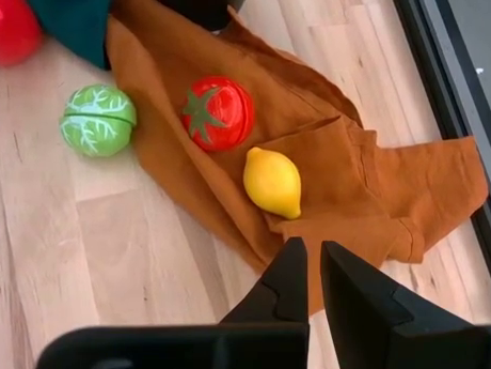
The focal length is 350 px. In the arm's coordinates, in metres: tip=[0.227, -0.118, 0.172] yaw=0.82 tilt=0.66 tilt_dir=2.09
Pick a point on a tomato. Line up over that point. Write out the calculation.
Tomato: pixel (218, 117)
Going straight down, the gripper lands at: (238, 275)
Gap right in the image ≈ -0.025 m
Gap up in the image ≈ 0.105 m
Image right, in the arm's axes = (cos(yaw), sin(yaw)) = (cos(0.82), sin(0.82)) = (0.682, 0.731)
Image up, in the arm's axes = (-sin(yaw), cos(yaw)) = (-0.731, 0.682)
Move = gap right × image right + gap up × image up = -0.025 × (0.682, 0.731) + 0.105 × (-0.731, 0.682) = (-0.094, 0.053) m
Target = tip + move = (0.227, -0.118) + (-0.094, 0.053) = (0.133, -0.065) m
Length of the move = √((-0.094)² + 0.053²) = 0.108 m
Lined up to begin with (within 0.02 m)? 0.108 ≥ 0.02, so no
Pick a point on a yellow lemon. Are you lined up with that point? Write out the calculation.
Yellow lemon: pixel (270, 174)
Going straight down, the gripper lands at: (238, 275)
Gap right in the image ≈ 0.016 m
Gap up in the image ≈ 0.071 m
Image right, in the arm's axes = (cos(yaw), sin(yaw)) = (cos(0.82), sin(0.82)) = (0.682, 0.731)
Image up, in the arm's axes = (-sin(yaw), cos(yaw)) = (-0.731, 0.682)
Move = gap right × image right + gap up × image up = 0.016 × (0.682, 0.731) + 0.071 × (-0.731, 0.682) = (-0.041, 0.060) m
Target = tip + move = (0.227, -0.118) + (-0.041, 0.060) = (0.186, -0.058) m
Length of the move = √((-0.041)² + 0.060²) = 0.073 m
Lined up (within 0.02 m)? 0.073 ≥ 0.02, so no
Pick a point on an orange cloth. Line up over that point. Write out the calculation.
Orange cloth: pixel (389, 197)
Going straight down, the gripper lands at: (238, 275)
Gap right in the image ≈ 0.133 m
Gap up in the image ≈ 0.070 m
Image right, in the arm's axes = (cos(yaw), sin(yaw)) = (cos(0.82), sin(0.82)) = (0.682, 0.731)
Image up, in the arm's axes = (-sin(yaw), cos(yaw)) = (-0.731, 0.682)
Move = gap right × image right + gap up × image up = 0.133 × (0.682, 0.731) + 0.070 × (-0.731, 0.682) = (0.040, 0.145) m
Target = tip + move = (0.227, -0.118) + (0.040, 0.145) = (0.267, 0.027) m
Length of the move = √(0.040² + 0.145²) = 0.150 m
Lined up to begin with (within 0.02 m)? 0.150 ≥ 0.02, so no
